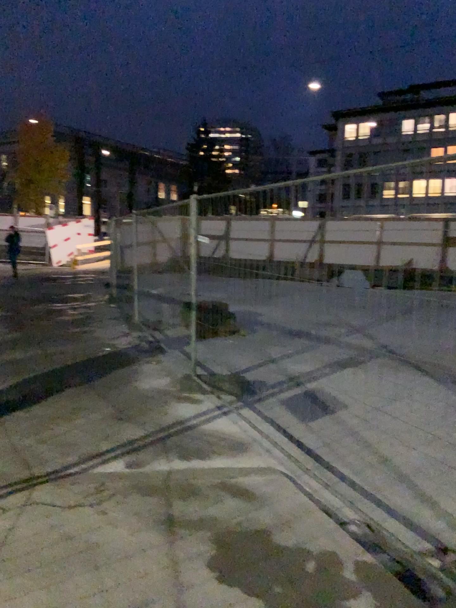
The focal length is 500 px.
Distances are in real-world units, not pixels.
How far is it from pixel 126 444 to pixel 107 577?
5.28 ft

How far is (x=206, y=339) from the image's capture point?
4750 millimetres

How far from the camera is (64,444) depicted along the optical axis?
3.80 metres

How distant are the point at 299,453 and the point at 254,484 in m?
0.59

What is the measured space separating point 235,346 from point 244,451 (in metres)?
0.86

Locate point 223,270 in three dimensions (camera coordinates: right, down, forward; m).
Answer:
(-0.03, -0.23, 4.43)

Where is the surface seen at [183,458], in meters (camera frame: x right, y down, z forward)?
(-0.31, 1.14, 3.57)

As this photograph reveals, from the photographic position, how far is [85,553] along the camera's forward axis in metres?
2.41

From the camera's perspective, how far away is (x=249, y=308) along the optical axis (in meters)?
3.92

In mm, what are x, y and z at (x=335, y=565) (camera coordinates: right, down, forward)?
(505, 1256, 2367)

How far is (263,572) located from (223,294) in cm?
245

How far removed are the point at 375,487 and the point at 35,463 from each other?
2.27 metres

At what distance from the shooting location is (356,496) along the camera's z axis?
3.05 metres

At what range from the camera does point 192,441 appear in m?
3.88

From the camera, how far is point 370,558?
245 cm

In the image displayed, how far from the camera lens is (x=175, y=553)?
7.97 feet

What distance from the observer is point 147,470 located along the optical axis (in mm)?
3371
